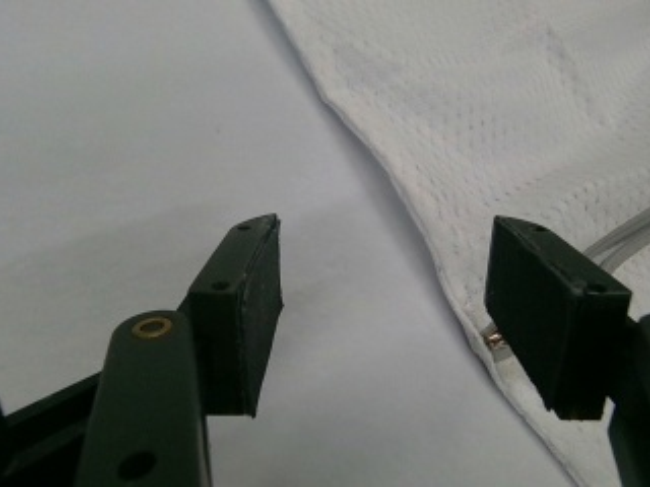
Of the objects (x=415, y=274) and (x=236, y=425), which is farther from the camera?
(x=415, y=274)

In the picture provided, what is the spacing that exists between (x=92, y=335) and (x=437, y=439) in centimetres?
10.6

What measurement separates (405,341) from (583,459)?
7.5 centimetres

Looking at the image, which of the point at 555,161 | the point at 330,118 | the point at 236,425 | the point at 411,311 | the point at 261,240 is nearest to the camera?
the point at 261,240

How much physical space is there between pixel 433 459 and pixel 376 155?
0.106 meters

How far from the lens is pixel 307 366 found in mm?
134

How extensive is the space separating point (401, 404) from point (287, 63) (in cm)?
13.3

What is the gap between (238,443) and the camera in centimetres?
12.2

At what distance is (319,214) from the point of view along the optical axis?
0.155 metres

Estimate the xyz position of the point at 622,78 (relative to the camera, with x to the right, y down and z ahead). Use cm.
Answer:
(16.6, -9.2, 23.7)

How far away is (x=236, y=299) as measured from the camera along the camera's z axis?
0.073 meters

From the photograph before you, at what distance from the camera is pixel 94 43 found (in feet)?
0.507

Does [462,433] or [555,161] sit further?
[555,161]

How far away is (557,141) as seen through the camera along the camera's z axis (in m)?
0.202

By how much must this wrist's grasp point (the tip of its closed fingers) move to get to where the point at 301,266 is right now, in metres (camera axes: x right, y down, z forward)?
(-0.022, 0.006, 0.035)

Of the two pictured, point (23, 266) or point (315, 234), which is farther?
point (315, 234)

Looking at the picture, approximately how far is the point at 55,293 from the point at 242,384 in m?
0.077

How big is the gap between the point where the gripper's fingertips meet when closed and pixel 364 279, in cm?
4.0

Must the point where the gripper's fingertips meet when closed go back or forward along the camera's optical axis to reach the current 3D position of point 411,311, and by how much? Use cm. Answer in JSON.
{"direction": "forward", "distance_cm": 3.9}

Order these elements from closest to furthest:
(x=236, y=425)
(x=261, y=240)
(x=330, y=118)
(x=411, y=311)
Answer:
(x=261, y=240)
(x=236, y=425)
(x=411, y=311)
(x=330, y=118)

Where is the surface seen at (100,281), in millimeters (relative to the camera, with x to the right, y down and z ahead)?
(-64, 11, 128)

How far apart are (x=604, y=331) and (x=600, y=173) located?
0.496 feet

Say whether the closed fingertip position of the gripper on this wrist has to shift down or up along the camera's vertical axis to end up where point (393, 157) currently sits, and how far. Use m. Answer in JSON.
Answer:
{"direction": "up", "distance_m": 0.035}

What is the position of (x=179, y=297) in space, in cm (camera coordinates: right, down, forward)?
(-4.3, 1.6, 13.2)

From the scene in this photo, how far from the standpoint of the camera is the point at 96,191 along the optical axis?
136 millimetres

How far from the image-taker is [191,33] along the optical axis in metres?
0.168

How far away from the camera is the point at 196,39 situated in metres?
0.167
